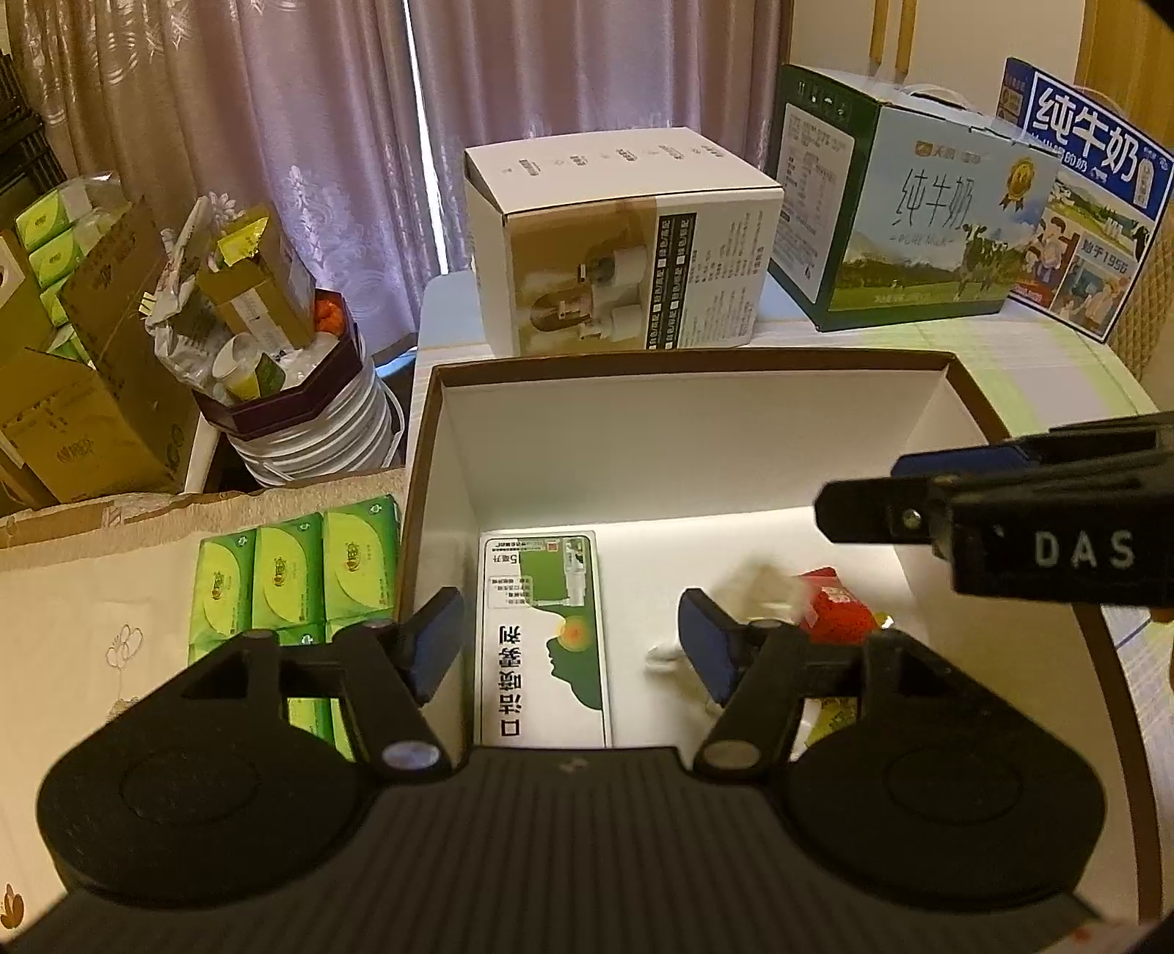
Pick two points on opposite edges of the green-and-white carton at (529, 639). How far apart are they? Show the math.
Actual size ≈ 5.0 cm
Edge pixels: (477, 641), (600, 638)
Size in pixels = √((600 − 477)² + (641 − 638)²) = 123 px
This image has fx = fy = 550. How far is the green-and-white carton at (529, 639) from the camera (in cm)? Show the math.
Depth = focal length × actual size / size in pixels = 550 × 5.0 / 123 = 22.4 cm
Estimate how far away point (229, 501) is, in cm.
61.0
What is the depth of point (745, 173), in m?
0.292
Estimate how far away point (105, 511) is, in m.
0.608
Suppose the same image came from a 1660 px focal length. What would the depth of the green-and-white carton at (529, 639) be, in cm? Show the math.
Depth = focal length × actual size / size in pixels = 1660 × 5.0 / 123 = 67.5 cm
